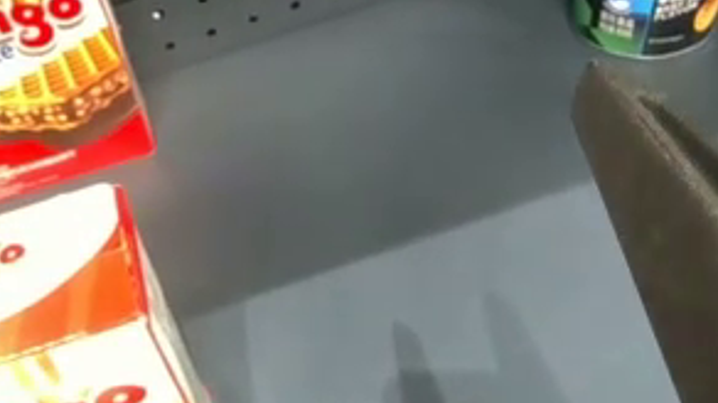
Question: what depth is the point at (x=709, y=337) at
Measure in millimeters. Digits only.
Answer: 102

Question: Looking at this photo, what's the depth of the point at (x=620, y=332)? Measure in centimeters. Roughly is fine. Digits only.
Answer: 34

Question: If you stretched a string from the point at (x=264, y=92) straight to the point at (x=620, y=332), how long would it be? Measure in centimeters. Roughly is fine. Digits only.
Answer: 20

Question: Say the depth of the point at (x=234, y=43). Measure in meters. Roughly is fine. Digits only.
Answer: 0.45

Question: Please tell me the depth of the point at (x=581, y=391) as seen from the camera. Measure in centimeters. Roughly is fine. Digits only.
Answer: 33

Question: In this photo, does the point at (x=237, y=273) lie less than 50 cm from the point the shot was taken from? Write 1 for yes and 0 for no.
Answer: 1

